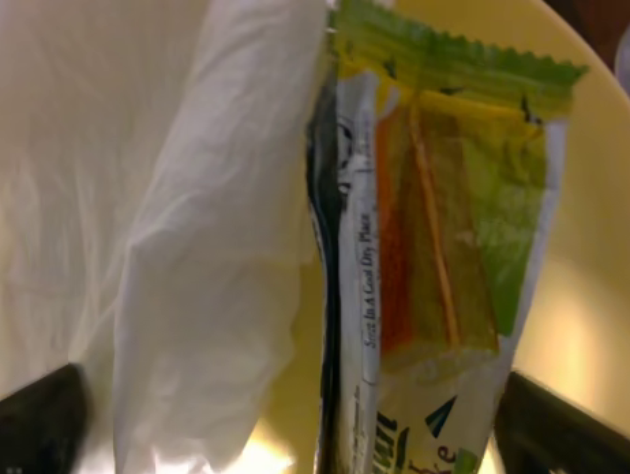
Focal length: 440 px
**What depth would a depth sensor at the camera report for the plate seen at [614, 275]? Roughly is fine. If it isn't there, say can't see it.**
103mm

